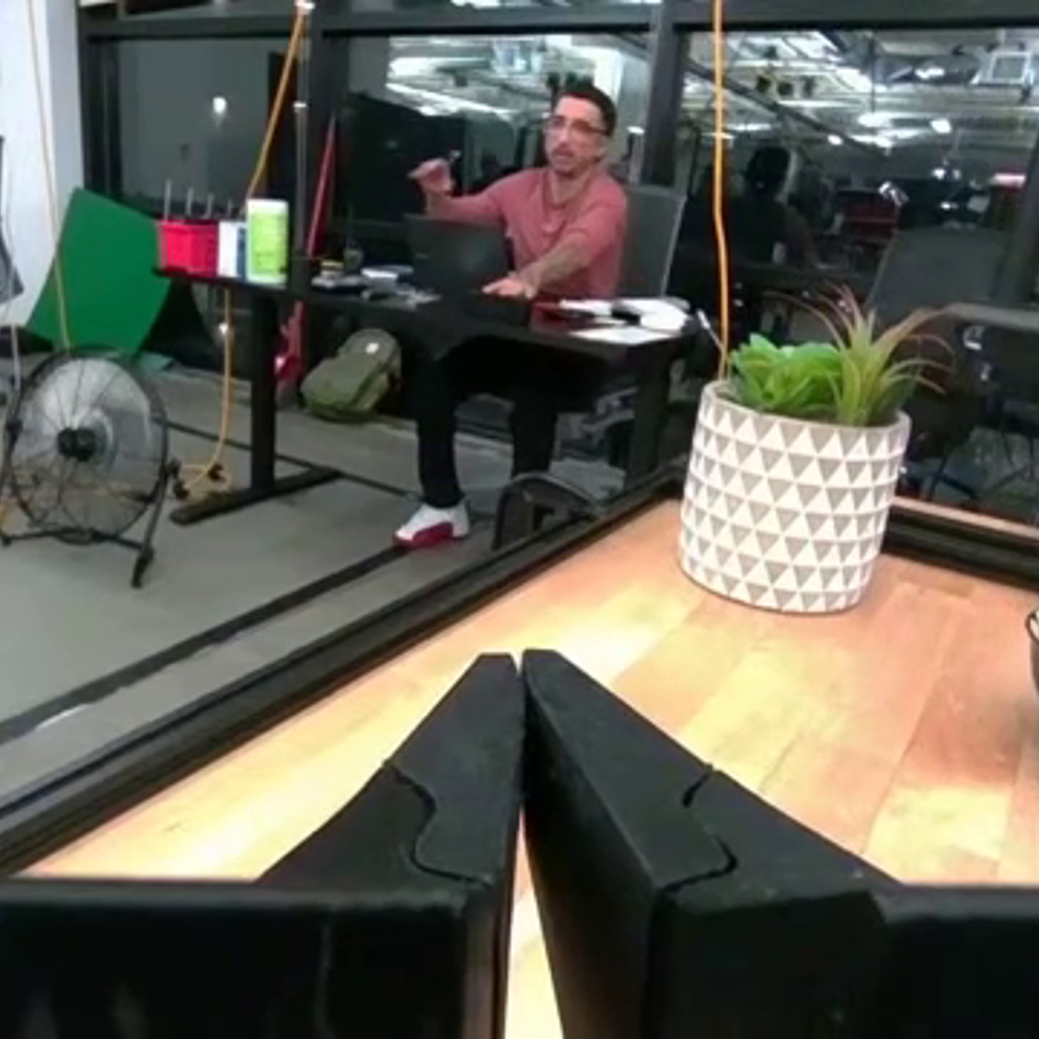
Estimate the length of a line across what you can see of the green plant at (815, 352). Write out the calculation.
Physical span ~ 10.8 cm
Edges: (750, 342), (920, 370)
Span in pixels = sqrt((920 - 750)**2 + (370 - 342)**2) = 172 px
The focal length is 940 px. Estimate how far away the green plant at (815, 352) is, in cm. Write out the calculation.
Distance from the camera = focal length * physical span / span in pixels = 940 * 10.8 / 172 = 59.0 cm
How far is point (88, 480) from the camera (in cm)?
252.3
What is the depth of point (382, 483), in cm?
328.6
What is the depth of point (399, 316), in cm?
221.1
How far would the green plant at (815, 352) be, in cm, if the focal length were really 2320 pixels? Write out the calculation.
Distance from the camera = focal length * physical span / span in pixels = 2320 * 10.8 / 172 = 145.7 cm
